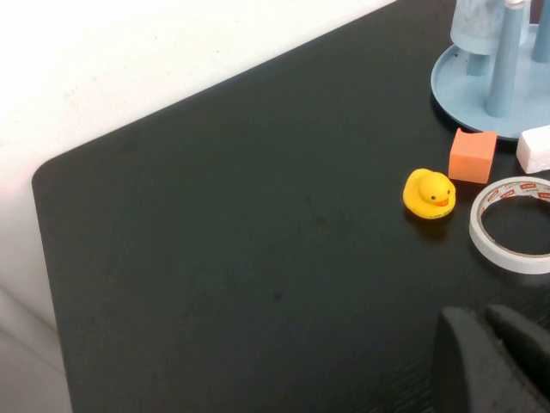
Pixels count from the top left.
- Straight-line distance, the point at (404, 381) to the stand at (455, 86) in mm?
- 346 millimeters.
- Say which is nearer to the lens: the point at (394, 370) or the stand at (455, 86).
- The point at (394, 370).
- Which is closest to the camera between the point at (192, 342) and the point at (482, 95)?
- The point at (192, 342).
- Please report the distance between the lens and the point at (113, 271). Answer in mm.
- 519 millimeters.
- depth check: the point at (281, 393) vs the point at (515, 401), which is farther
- The point at (281, 393).
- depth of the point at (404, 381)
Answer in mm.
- 403 millimeters.
